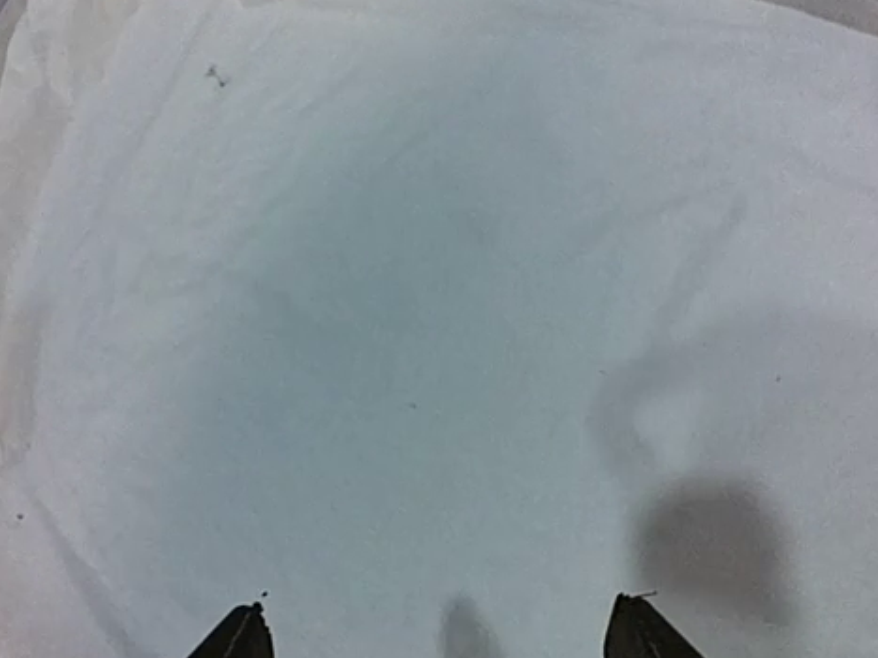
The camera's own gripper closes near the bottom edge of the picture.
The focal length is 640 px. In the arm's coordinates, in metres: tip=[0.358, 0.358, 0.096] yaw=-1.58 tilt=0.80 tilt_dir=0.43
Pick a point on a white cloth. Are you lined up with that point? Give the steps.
White cloth: pixel (431, 292)
Where the gripper would land if lowered vertically: (560, 569)
Error right in the image ≈ -0.037 m
Error up in the image ≈ 0.086 m
Image right, in the arm's axes = (cos(yaw), sin(yaw)) = (cos(-1.58), sin(-1.58)) = (-0.009, -1.000)
Image up, in the arm's axes = (-sin(yaw), cos(yaw)) = (1.000, -0.009)
Move = error right · image right + error up · image up = -0.037 · (-0.009, -1.000) + 0.086 · (1.000, -0.009) = (0.086, 0.036) m
New position = tip + move = (0.358, 0.358) + (0.086, 0.036) = (0.444, 0.394) m
Length of the move = √(0.086² + 0.036²) = 0.093 m
Lined up (within 0.02 m)? 0.093 ≥ 0.02, so no
